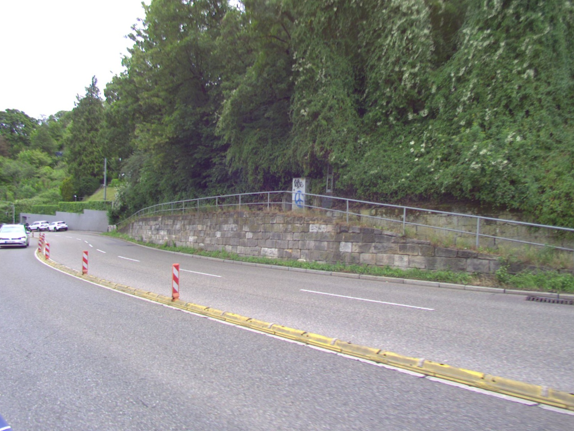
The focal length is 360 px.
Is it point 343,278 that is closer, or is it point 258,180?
point 343,278

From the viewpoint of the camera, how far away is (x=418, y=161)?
12385 mm

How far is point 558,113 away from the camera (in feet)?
38.2

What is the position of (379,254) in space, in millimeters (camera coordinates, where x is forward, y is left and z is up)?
(11291, -2797, -1153)

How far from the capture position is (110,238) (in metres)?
37.8

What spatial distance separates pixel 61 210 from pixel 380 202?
211 ft

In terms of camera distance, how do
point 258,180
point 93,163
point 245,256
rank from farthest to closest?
1. point 93,163
2. point 258,180
3. point 245,256

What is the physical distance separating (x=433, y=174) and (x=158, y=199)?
2419 cm

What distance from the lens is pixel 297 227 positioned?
13518mm

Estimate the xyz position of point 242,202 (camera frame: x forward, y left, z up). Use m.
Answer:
(18.75, 2.31, 0.65)

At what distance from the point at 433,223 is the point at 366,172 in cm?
301

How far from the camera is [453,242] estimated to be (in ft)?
33.4

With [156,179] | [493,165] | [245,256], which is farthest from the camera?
[156,179]

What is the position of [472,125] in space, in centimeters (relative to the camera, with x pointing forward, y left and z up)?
(1178, -574, 272)

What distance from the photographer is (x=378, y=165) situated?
13.4m

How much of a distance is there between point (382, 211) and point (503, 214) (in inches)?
142

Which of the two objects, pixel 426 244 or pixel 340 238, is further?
pixel 340 238

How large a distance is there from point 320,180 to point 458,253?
6685 mm

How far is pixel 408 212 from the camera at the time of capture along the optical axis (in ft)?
40.7

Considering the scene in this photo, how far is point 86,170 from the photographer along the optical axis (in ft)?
231

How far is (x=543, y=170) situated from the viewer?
10.4 meters

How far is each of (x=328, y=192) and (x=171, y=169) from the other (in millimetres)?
15022
